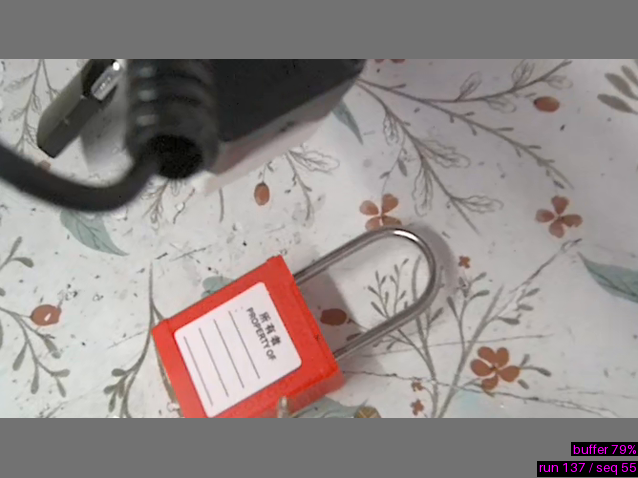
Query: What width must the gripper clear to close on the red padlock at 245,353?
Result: 1.6 in
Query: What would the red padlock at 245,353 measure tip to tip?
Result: 3.5 in
